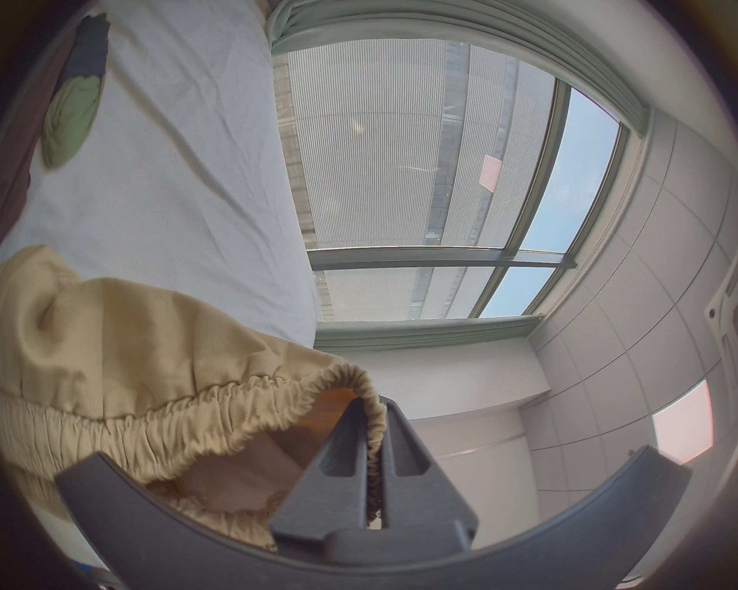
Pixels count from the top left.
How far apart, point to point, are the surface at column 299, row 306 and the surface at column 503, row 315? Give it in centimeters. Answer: Roughly 237.9 centimeters
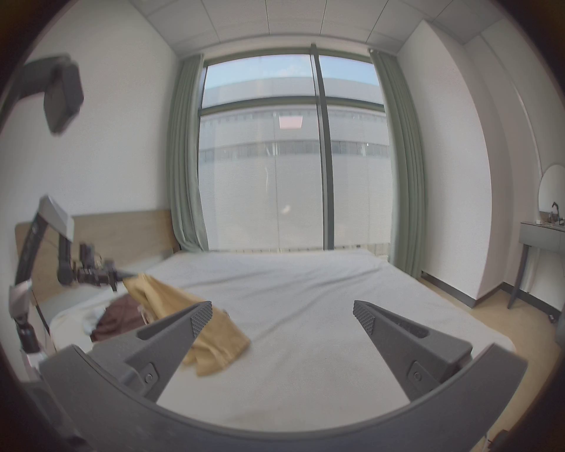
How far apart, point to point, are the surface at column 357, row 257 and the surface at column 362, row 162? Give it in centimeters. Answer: Roughly 98.5 centimeters
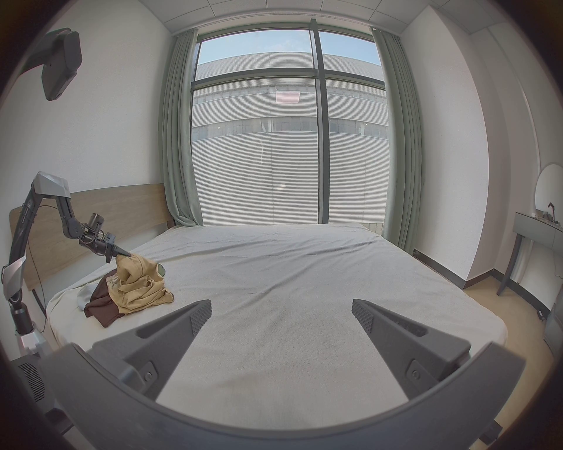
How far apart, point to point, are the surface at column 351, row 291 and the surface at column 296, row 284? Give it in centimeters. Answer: Roughly 21.4 centimeters
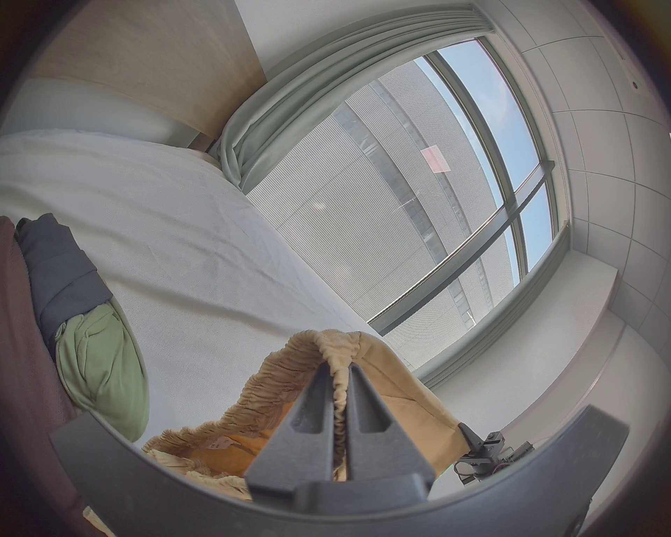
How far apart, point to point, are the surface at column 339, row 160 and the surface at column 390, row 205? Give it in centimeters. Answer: Roughly 43.3 centimeters
